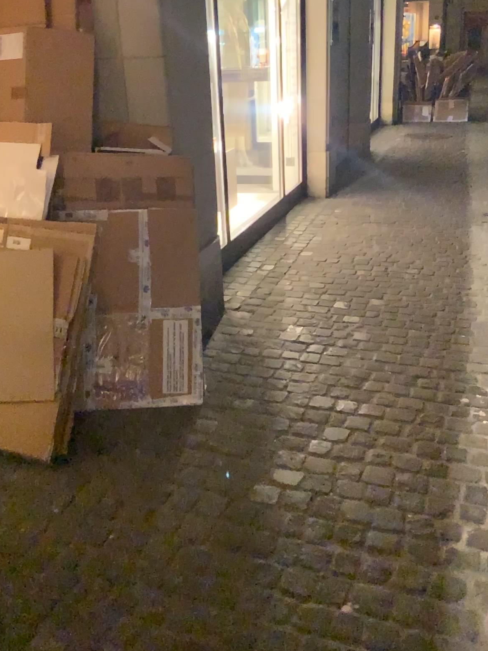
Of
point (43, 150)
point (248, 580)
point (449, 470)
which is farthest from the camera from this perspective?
point (43, 150)

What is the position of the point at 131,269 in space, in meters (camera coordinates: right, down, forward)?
(-0.45, -0.23, 2.70)

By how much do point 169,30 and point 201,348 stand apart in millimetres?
1418

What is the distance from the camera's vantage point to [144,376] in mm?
2728

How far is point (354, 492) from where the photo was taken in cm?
219

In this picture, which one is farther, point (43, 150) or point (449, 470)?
point (43, 150)

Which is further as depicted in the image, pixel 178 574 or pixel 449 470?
pixel 449 470

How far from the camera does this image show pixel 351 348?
3.20 metres

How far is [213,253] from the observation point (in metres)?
3.48

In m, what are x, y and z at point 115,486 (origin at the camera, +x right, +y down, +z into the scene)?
(-0.42, 0.53, 2.25)

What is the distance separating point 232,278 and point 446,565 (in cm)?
260

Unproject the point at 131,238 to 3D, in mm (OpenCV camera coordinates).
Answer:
(-455, -355, 2692)

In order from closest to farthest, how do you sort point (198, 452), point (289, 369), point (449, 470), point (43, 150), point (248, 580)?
1. point (248, 580)
2. point (449, 470)
3. point (198, 452)
4. point (43, 150)
5. point (289, 369)

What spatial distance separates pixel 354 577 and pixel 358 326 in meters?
1.75

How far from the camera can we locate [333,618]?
1729 millimetres

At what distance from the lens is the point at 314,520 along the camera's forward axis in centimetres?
207

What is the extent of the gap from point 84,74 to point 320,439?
5.78 ft

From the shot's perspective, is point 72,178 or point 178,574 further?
point 72,178

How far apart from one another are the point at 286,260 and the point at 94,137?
6.47ft

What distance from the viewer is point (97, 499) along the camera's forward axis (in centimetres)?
220

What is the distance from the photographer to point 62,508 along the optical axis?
2.16 meters

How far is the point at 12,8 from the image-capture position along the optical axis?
279 cm

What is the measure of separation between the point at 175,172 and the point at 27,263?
0.73 m
